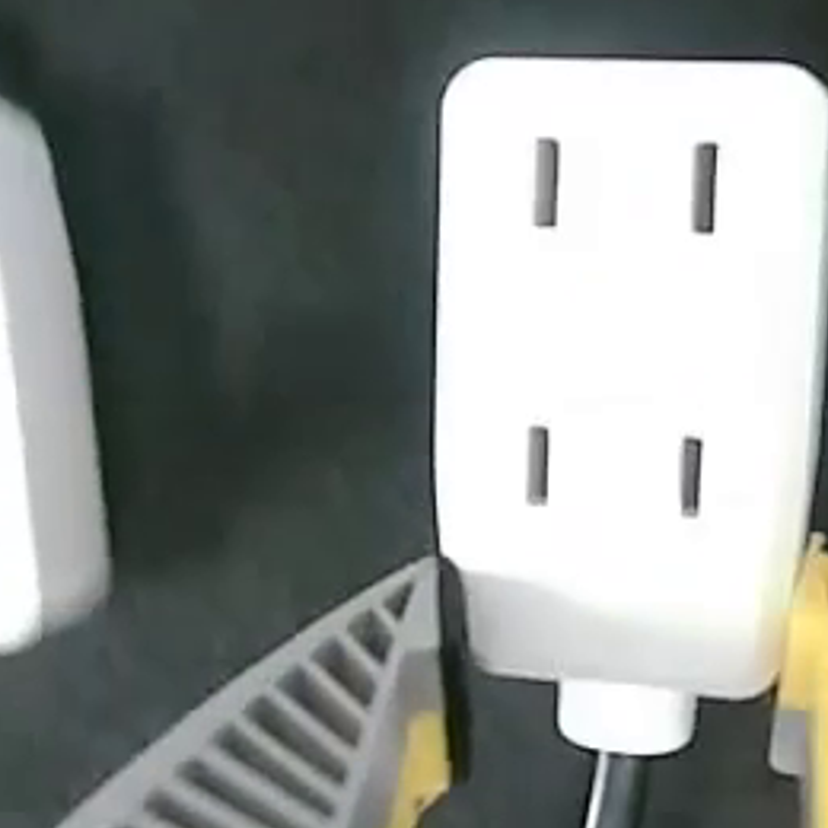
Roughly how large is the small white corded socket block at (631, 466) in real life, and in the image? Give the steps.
Real span: about 5.4 cm
Edge pixels: (626, 749), (640, 62)
Span in the image = sqrt((640 - 626)^2 + (749 - 62)^2) = 687 px
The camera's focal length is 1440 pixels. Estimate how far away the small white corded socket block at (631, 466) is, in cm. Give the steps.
Depth = focal length * real span / span in the image = 1440 * 5.4 / 687 = 11.3 cm
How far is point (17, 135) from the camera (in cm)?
13.4
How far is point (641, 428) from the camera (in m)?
0.110
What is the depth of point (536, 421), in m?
0.112
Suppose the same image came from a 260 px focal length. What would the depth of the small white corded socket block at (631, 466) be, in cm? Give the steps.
Depth = focal length * real span / span in the image = 260 * 5.4 / 687 = 2.0 cm
